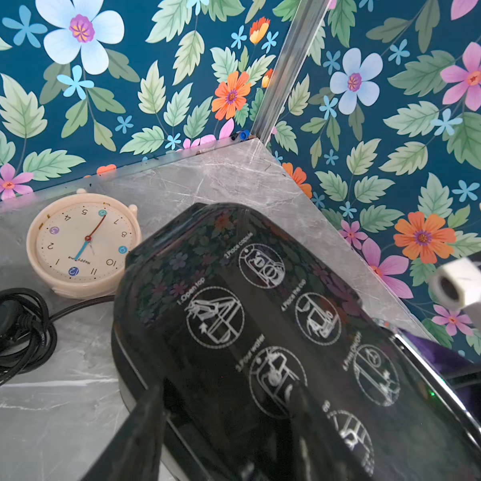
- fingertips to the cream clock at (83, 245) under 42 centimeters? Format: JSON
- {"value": true}
